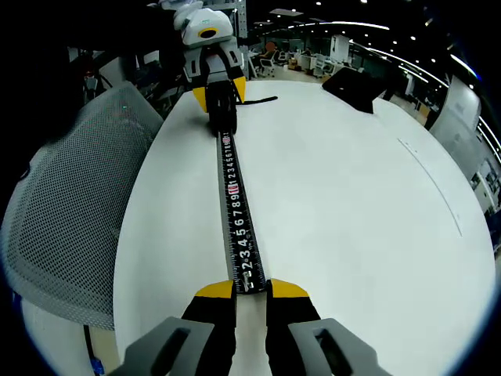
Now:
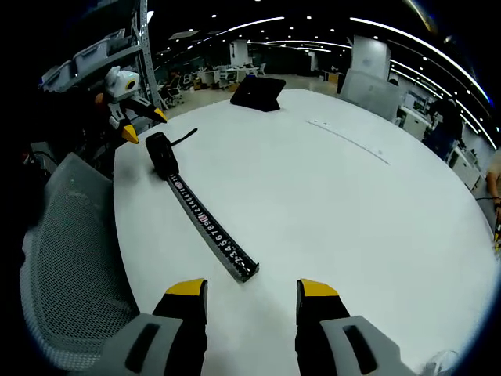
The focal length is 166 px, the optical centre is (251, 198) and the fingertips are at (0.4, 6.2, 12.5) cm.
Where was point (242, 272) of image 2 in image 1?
[241, 286]
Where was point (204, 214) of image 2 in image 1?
[237, 184]
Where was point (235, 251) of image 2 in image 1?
[249, 250]
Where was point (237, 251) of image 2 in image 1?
[252, 252]
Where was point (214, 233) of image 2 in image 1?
[236, 214]
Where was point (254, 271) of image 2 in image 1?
[257, 290]
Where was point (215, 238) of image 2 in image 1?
[234, 221]
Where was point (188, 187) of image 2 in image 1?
[234, 146]
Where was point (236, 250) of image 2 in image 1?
[251, 250]
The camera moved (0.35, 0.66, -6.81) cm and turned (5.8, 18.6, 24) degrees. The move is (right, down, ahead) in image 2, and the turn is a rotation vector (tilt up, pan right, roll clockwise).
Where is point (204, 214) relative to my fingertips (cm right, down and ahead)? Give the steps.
Same point in image 1: (237, 184)
Lens distortion: too large to triangulate
Depth ≈ 22.4 cm
Right of the camera ≈ -6.6 cm
Down from the camera ≈ 2.2 cm
Offset = (right, down, depth) - fingertips = (-6.6, 2.2, 22.4) - (0.4, 6.2, 12.5) = (-7.0, -4.0, 9.9) cm
Between the fingers? no
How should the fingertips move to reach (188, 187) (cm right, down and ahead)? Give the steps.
Same point in image 1: (234, 146)
Lens distortion: too large to triangulate
Depth ≈ 26.4 cm
Right of the camera ≈ -10.7 cm
Down from the camera ≈ -1.8 cm
Offset = (right, down, depth) - fingertips = (-10.7, -1.8, 26.4) - (0.4, 6.2, 12.5) = (-11.1, -8.0, 13.9) cm
Between the fingers? no
